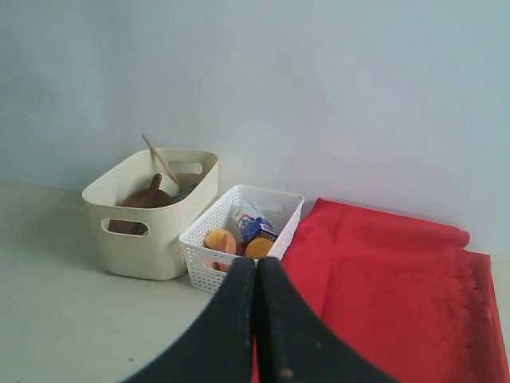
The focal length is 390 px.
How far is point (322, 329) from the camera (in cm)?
7.8
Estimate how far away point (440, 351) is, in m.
0.505
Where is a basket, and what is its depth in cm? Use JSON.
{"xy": [151, 255], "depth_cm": 62.6}
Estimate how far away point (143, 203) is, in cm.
67.8
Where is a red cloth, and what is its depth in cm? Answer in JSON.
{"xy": [394, 282], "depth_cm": 61.9}
